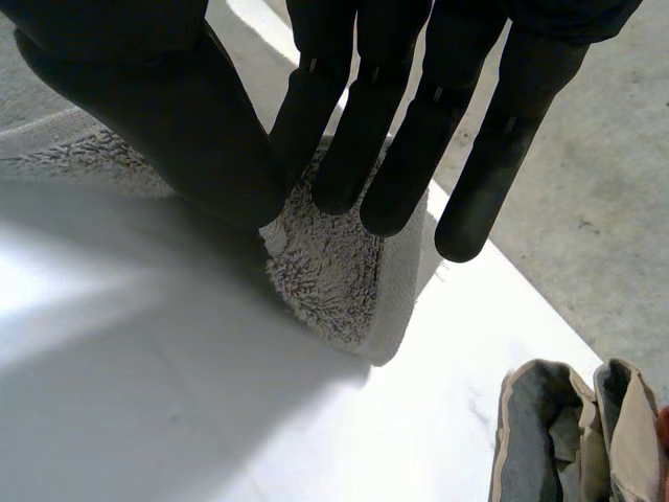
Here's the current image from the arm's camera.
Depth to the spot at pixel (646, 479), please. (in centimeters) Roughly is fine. 21 cm
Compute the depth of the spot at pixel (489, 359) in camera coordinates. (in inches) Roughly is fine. 13 in
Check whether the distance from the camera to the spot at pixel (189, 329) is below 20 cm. Yep
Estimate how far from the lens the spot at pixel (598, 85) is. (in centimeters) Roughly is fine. 51 cm
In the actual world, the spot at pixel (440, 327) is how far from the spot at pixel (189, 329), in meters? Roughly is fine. 0.20 m
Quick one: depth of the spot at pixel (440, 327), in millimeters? 310 mm
